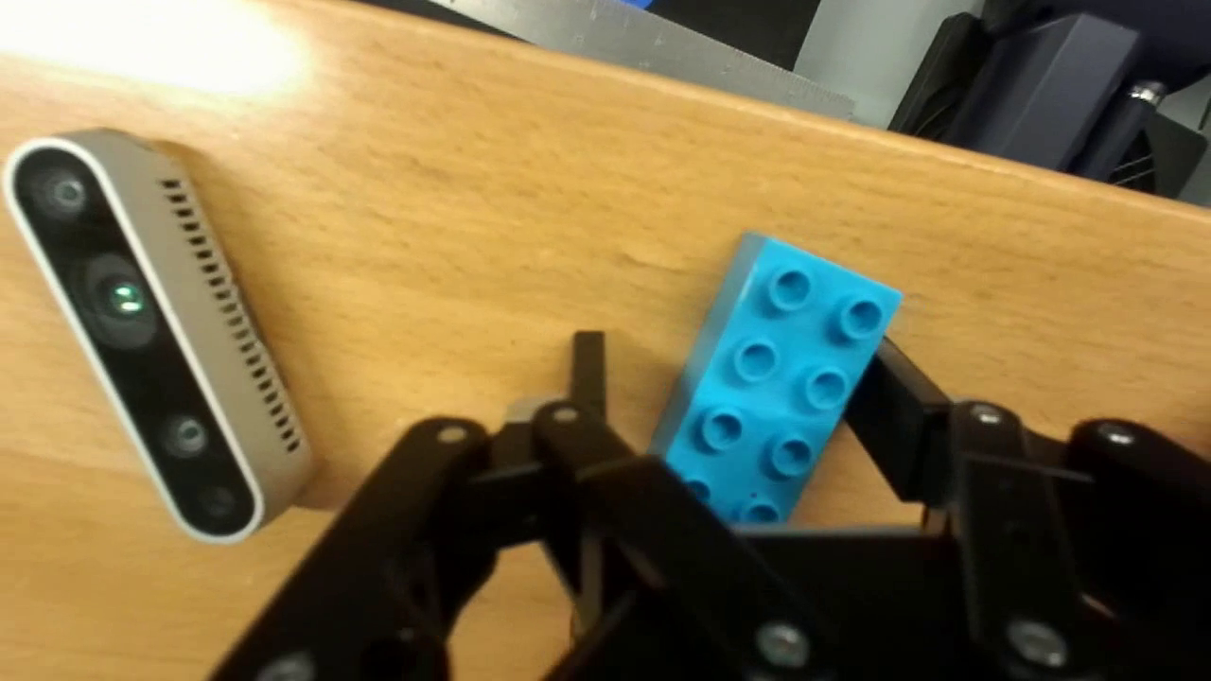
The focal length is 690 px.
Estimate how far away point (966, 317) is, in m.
0.169
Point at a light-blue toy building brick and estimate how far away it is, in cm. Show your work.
Position in the image: (776, 378)
Edge pixels: (692, 351), (839, 419)
Size in the image = √((839 - 692)² + (419 - 351)²) = 162 px
True size ≈ 3.6 cm
Depth = focal length · true size / size in the image = 690 · 3.6 / 162 = 15.3 cm
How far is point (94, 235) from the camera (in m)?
0.135
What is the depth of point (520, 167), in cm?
15.5
